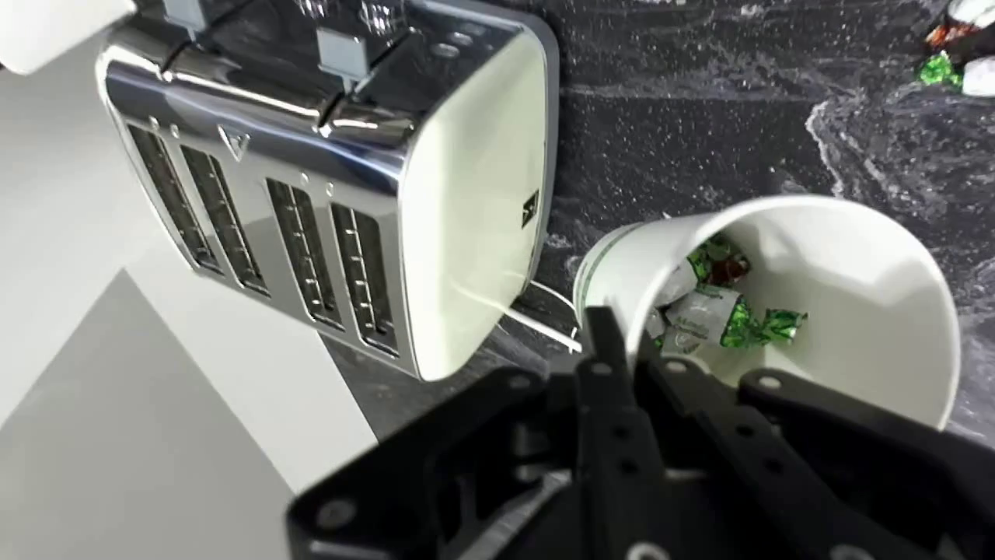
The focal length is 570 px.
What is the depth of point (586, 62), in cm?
39.1
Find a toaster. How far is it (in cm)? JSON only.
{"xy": [336, 125], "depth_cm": 31.9}
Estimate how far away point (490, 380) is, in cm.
12.2
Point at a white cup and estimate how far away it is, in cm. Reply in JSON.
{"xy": [865, 320], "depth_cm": 16.8}
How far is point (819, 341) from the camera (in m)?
0.185
